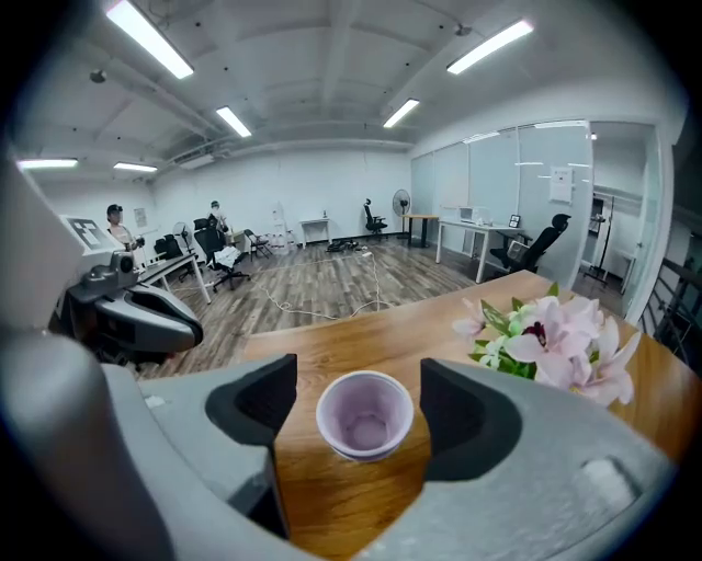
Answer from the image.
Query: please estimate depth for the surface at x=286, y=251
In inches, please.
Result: Roughly 168.0 in from the viewpoint.
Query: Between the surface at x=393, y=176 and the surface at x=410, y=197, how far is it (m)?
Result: 0.869 m or so.
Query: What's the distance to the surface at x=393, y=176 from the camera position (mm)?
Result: The depth is 4642 mm.
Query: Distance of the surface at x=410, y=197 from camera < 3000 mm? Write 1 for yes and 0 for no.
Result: 0
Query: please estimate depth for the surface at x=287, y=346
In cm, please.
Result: It's about 31.5 cm away.
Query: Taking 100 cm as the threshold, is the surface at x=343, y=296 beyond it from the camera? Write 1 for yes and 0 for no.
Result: 1
